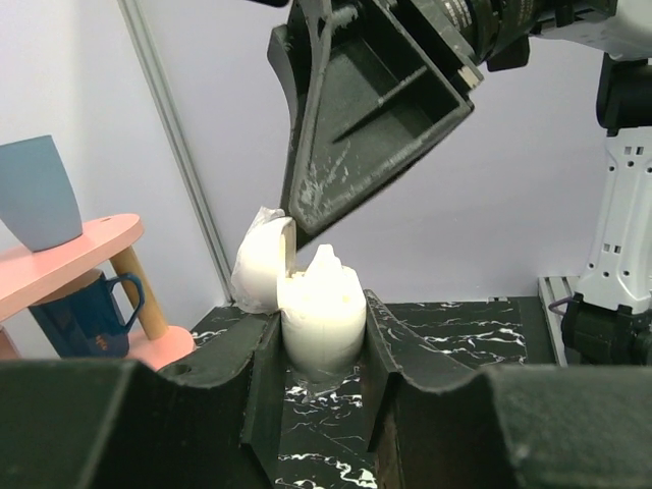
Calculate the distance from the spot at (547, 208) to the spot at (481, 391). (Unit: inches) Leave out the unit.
31.6
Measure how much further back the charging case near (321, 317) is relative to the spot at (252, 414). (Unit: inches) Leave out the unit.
1.5
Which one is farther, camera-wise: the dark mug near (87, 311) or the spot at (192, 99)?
spot at (192, 99)
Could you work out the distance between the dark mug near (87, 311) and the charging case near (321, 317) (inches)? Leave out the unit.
17.2
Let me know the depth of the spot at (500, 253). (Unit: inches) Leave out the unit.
31.3
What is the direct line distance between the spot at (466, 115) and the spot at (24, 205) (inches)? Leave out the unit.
16.3
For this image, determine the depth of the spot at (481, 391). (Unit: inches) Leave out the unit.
1.5
